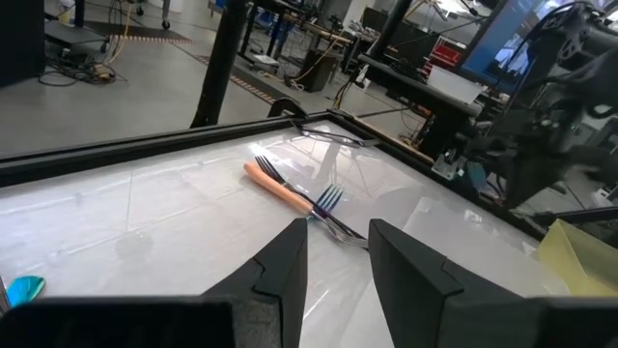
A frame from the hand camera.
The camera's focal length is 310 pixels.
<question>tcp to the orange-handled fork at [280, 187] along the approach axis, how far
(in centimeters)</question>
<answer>28.6 centimeters</answer>
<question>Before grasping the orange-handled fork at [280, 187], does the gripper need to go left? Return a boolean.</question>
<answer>true</answer>
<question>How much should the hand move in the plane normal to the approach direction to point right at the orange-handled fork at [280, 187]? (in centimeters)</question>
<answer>left by 5.2 centimeters; down by 9.7 centimeters</answer>
